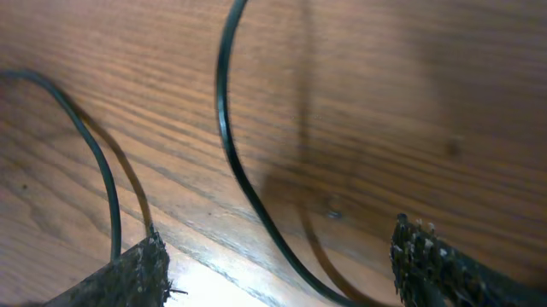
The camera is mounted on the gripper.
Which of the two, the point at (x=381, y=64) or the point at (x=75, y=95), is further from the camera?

Probably the point at (x=75, y=95).

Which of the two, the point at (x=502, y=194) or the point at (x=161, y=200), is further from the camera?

Probably the point at (x=161, y=200).

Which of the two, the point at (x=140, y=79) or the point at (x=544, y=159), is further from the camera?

Probably the point at (x=140, y=79).

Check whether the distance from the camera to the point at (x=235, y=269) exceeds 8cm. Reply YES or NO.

YES

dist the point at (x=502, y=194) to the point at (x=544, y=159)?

Straight line: 2.5cm.

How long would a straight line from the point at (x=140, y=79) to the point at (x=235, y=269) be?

Around 12.8cm.

